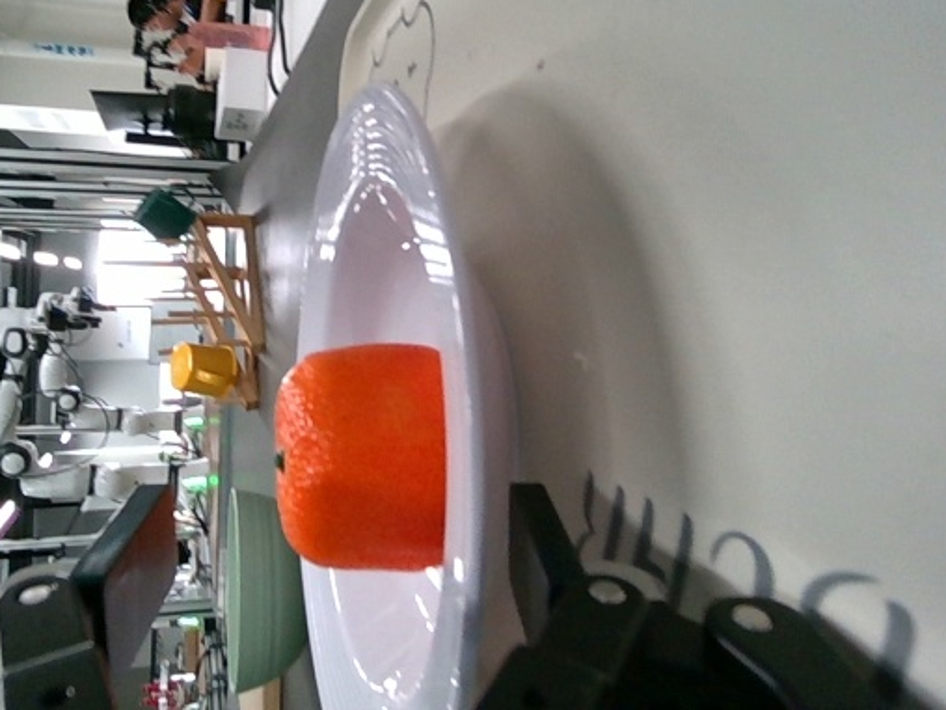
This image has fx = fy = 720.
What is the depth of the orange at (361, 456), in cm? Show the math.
Real span ≈ 6.1 cm
Edges: (361, 345), (361, 571)
Span in the image = 571 - 345 = 226 px
Depth = focal length × real span / span in the image = 720 × 6.1 / 226 = 19.4 cm
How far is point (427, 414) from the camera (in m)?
0.188
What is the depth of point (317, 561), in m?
0.197
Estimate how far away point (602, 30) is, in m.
0.159
